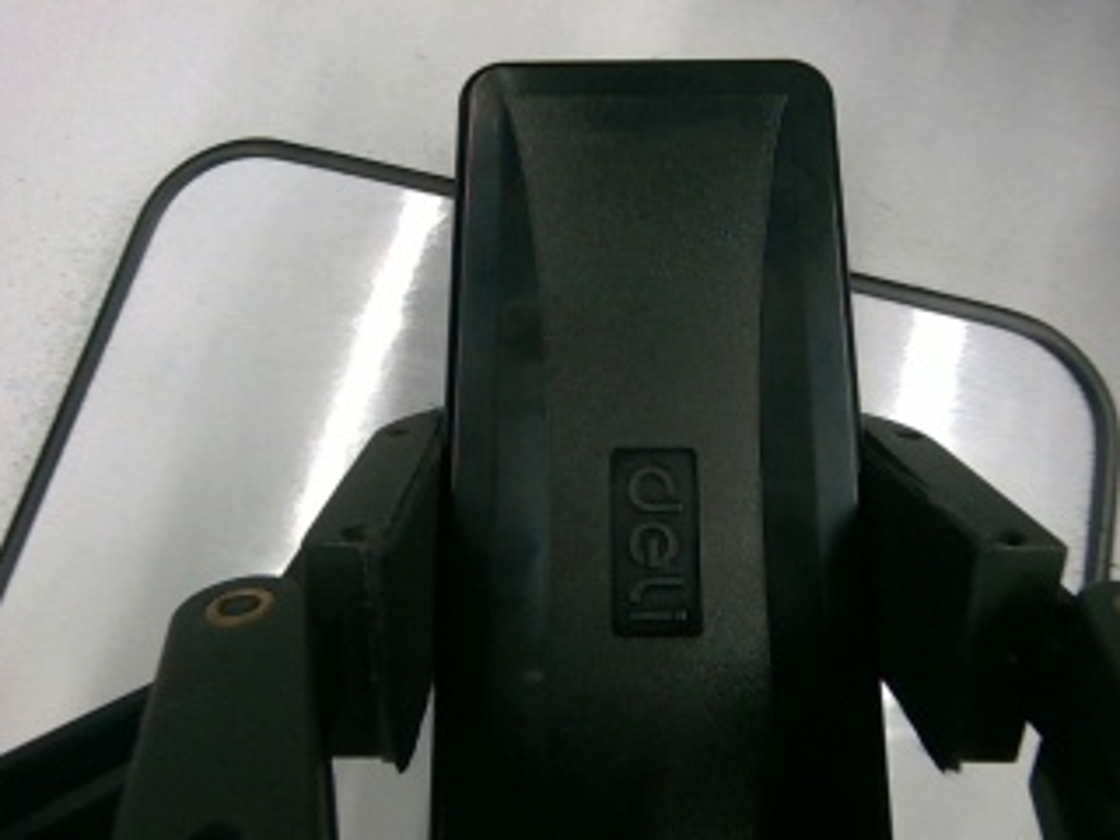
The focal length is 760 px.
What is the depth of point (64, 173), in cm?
14.0
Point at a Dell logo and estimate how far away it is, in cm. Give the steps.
Position in the image: (656, 547)
Endpoints: (653, 449), (657, 635)
Apparent span = √((657 - 653)² + (635 - 449)²) = 186 px
Actual span ≈ 1.9 cm
Depth = focal length × actual span / apparent span = 760 × 1.9 / 186 = 7.8 cm
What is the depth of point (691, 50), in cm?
14.0
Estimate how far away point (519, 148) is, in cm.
8.8
